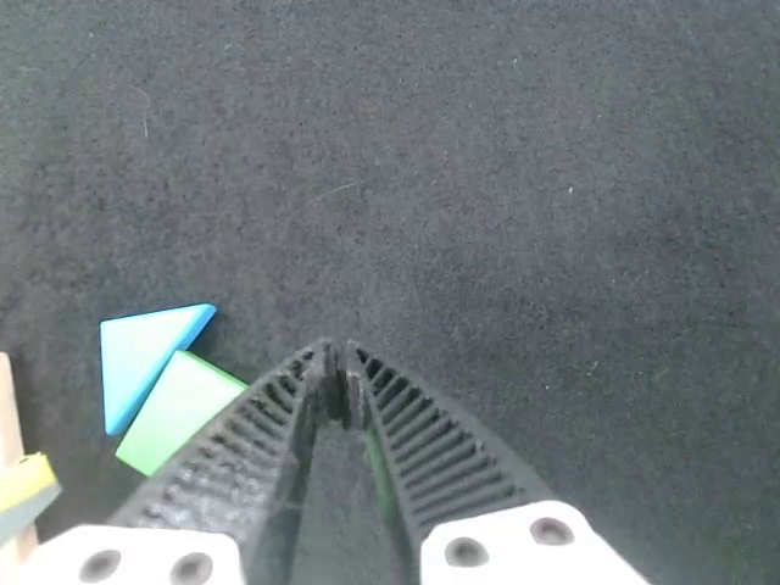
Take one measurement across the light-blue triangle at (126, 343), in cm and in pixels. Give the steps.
Actual size: about 2.4 cm
Edges: (101, 324), (161, 370)
Size in pixels = sqrt((161 - 101)^2 + (370 - 324)^2) = 76 px
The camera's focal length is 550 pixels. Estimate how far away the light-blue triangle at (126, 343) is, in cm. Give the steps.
Depth = focal length * actual size / size in pixels = 550 * 2.4 / 76 = 17.4 cm
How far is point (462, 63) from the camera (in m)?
0.18
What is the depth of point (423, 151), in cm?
17.9
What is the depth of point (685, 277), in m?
0.17
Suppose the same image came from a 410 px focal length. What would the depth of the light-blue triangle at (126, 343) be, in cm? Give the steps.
Depth = focal length * actual size / size in pixels = 410 * 2.4 / 76 = 12.9 cm
